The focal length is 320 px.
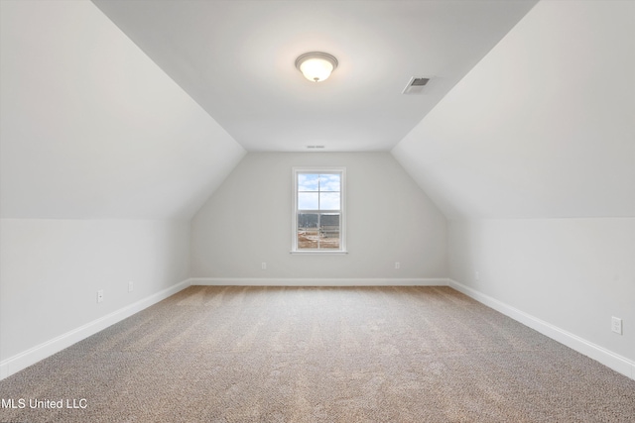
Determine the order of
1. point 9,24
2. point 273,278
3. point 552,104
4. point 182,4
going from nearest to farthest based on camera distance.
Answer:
point 9,24 < point 182,4 < point 552,104 < point 273,278

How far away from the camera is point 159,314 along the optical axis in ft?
12.6

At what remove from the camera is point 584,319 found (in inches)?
108

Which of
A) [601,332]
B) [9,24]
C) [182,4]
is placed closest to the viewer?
[9,24]

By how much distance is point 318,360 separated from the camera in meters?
2.59

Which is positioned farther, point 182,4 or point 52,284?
point 52,284

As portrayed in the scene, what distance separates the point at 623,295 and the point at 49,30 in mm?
4083

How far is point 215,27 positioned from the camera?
203 centimetres

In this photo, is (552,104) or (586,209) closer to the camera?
(552,104)

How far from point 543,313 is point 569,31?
2.66 m

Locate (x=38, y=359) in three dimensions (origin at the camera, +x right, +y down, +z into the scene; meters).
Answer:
(-2.19, 1.16, 2.51)

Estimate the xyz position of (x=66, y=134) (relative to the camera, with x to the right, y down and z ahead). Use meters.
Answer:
(-1.70, -0.53, 2.18)

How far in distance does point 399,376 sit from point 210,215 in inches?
165

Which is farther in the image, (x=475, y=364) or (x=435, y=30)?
(x=475, y=364)

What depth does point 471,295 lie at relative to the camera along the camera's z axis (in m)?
4.73

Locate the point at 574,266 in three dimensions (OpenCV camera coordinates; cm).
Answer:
(230, 50, 286)

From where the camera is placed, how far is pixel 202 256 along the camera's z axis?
5539 millimetres

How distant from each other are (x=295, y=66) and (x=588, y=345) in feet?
10.9

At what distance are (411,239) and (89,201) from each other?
4557 mm

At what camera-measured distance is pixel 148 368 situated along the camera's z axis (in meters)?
2.43

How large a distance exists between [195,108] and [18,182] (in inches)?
64.2

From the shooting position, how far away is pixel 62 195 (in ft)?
8.47

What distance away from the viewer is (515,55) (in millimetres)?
2125
